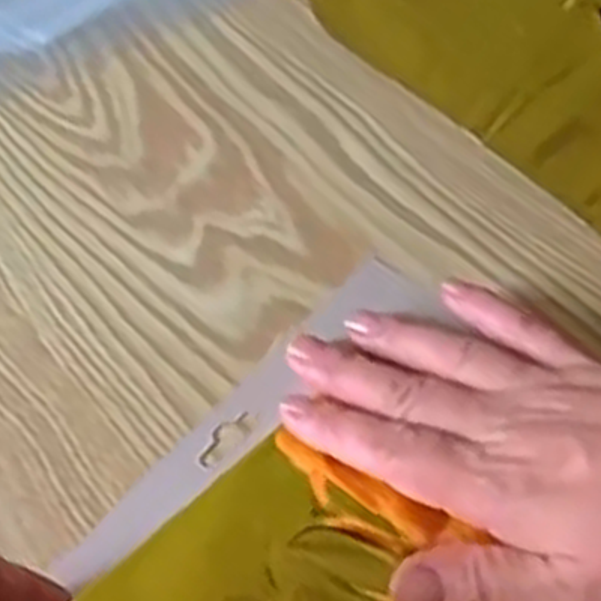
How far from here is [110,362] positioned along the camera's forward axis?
1.402 ft

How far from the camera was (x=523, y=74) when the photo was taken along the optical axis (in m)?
0.534

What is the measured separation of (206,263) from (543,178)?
0.144 m

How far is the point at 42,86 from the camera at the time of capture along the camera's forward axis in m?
0.526

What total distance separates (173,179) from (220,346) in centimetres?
9.0

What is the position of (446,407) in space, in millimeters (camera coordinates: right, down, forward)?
(47, 34, 386)

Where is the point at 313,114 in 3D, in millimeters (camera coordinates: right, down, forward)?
(5, -80, 514)

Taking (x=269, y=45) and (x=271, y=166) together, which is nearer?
(x=271, y=166)

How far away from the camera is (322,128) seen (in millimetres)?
509

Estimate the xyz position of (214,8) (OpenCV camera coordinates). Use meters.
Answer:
(-0.041, -0.139, 0.564)

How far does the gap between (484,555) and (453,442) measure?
39 mm

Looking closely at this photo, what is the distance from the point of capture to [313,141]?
50.3 cm

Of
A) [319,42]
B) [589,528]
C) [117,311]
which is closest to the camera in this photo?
[589,528]

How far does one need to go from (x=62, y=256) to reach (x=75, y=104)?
0.089 meters

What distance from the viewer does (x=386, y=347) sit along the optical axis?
0.418 metres

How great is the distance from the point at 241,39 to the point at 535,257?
17.9cm

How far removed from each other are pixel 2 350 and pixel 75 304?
0.033 m

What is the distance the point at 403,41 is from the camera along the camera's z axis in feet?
1.802

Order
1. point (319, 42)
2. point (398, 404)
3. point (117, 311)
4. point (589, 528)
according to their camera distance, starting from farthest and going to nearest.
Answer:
1. point (319, 42)
2. point (117, 311)
3. point (398, 404)
4. point (589, 528)

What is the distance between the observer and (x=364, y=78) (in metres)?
0.529

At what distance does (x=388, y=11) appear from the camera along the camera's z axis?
560 millimetres

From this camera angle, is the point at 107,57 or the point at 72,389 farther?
the point at 107,57

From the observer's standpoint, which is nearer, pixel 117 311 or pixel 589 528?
pixel 589 528
